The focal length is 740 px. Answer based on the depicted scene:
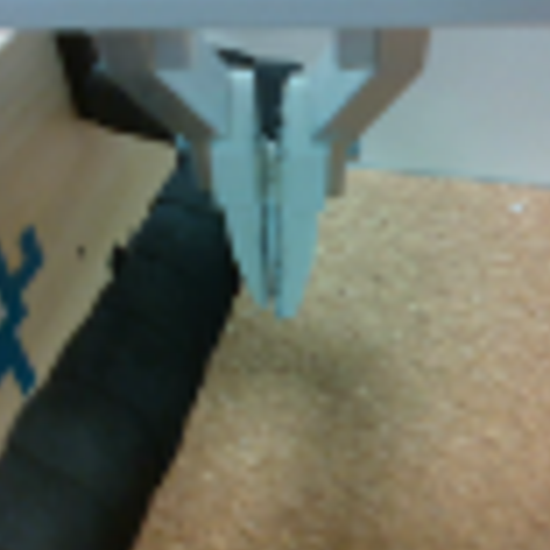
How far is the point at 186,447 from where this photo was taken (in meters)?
0.316

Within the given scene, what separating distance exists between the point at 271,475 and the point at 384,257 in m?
0.137

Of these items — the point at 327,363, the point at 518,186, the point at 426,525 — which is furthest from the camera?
the point at 518,186

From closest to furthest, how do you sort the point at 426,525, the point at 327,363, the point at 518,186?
1. the point at 426,525
2. the point at 327,363
3. the point at 518,186

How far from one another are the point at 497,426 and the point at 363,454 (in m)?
0.058

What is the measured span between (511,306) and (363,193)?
0.111 meters

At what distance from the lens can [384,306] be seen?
1.194 ft

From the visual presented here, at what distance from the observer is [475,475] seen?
29.9 cm

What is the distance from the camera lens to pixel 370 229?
40.3cm

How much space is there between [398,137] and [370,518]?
223mm

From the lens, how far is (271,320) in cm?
36.2

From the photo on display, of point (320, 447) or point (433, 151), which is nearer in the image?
point (320, 447)

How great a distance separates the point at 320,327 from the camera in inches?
14.06

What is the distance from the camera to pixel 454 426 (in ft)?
1.034

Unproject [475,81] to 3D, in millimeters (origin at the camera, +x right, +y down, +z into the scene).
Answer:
(107, -103, 394)

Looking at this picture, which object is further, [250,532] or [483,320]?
[483,320]

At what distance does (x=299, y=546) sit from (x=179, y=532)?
47mm

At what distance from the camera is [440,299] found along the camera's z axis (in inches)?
14.37

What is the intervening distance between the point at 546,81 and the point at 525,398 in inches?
6.71

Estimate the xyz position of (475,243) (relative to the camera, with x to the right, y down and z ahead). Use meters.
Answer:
(0.106, -0.017, 0.390)

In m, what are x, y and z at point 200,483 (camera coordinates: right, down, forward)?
(-0.030, 0.085, 0.304)

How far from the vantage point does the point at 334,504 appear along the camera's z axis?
294 millimetres

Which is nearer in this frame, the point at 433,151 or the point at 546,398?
the point at 546,398
